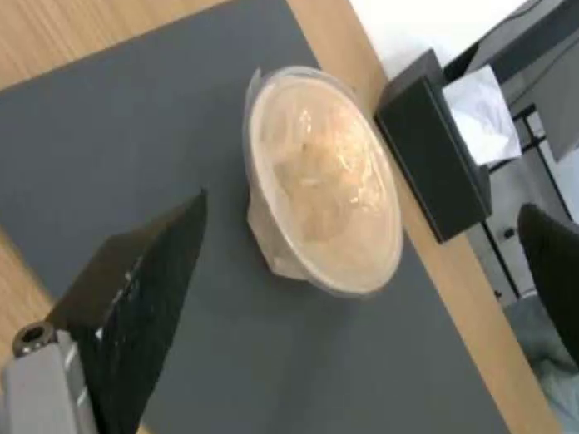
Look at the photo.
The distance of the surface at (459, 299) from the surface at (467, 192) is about 5.2 inches.
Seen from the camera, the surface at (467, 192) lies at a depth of 23.3 inches.
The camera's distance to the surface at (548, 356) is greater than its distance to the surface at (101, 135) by 35.2 inches.
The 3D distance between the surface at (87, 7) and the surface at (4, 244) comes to 5.7 inches.
